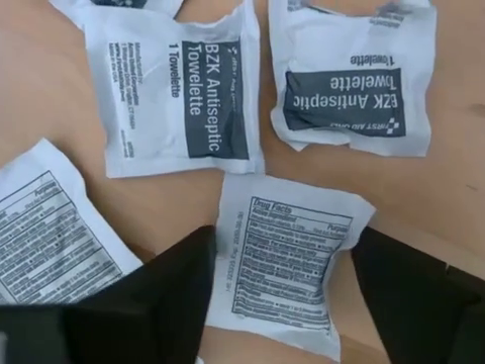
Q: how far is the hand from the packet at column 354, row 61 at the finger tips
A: 6.0cm.
